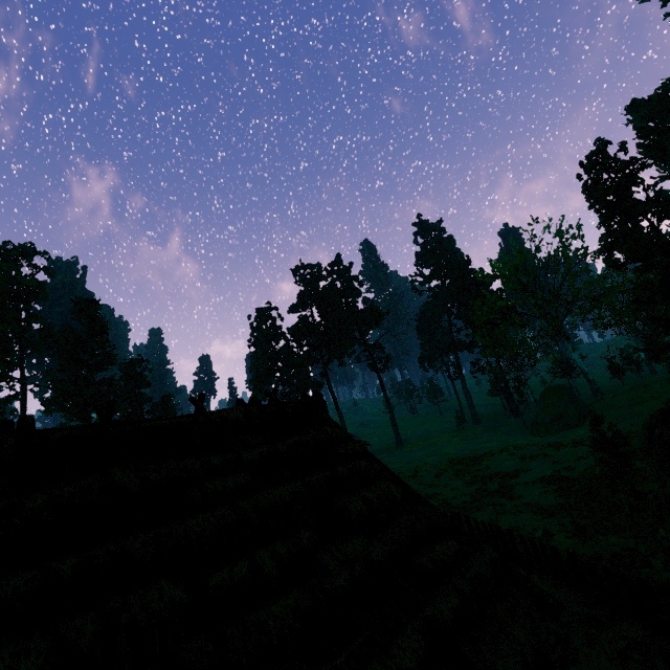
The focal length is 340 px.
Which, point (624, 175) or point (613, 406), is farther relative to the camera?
point (613, 406)

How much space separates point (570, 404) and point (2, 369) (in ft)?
224

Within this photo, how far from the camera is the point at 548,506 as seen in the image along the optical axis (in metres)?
16.0

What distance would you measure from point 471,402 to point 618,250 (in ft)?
118

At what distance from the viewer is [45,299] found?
179 ft

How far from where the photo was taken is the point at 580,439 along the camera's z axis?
30.7m

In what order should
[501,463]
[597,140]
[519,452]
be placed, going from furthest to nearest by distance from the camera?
1. [597,140]
2. [519,452]
3. [501,463]

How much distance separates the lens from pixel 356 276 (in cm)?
6375

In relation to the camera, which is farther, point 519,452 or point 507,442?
point 507,442

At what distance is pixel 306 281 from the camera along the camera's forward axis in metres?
64.2

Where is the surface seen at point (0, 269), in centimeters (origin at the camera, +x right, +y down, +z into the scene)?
(-5008, -980, 5016)

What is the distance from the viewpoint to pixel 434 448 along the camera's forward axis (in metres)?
47.1

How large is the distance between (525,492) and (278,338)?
145 ft

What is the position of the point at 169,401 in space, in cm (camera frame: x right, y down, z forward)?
(-2645, 1060, 5341)

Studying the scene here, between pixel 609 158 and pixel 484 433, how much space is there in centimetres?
3911

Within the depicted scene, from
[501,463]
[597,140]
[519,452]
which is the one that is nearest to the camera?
[501,463]

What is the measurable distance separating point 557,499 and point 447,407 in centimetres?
6478

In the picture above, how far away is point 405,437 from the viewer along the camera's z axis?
208ft

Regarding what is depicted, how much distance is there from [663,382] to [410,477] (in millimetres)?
27047

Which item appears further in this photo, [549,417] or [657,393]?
[549,417]

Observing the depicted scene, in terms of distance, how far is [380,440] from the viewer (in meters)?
68.9

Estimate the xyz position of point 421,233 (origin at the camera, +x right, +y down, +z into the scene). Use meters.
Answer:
(17.87, -20.90, 69.31)

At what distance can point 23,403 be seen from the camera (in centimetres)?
4862
